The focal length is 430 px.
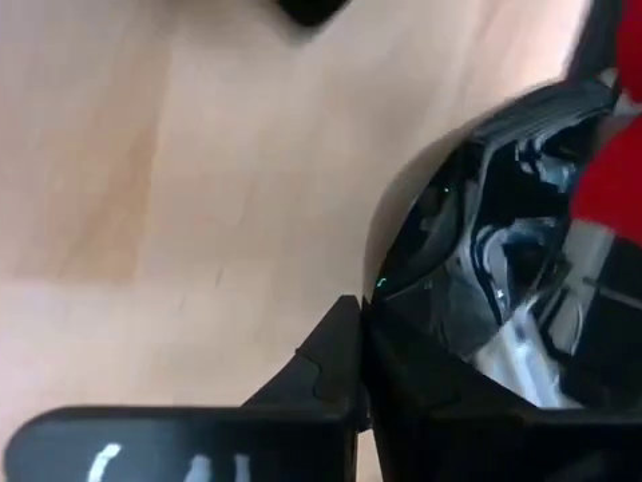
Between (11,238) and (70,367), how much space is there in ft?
0.120

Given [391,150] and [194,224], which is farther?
[391,150]

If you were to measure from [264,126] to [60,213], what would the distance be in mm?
52

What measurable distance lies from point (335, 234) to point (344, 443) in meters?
0.102

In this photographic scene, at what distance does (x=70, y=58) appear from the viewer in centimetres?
8.9

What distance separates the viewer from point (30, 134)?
90 mm

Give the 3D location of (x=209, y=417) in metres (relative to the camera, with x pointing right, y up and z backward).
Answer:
(-0.009, -0.014, -0.035)

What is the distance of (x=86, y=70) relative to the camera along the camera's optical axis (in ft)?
0.300

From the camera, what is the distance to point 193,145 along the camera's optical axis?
0.107 metres

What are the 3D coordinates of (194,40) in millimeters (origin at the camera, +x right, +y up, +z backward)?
(-29, 46, -100)

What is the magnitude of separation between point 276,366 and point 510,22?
139 millimetres

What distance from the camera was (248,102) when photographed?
0.110 m

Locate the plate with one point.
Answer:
[482,268]

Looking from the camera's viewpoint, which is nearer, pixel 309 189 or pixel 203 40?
pixel 203 40

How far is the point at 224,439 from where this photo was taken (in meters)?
0.035

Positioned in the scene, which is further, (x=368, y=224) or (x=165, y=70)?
(x=368, y=224)

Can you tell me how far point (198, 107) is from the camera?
0.105 m

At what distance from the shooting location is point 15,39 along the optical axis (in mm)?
84
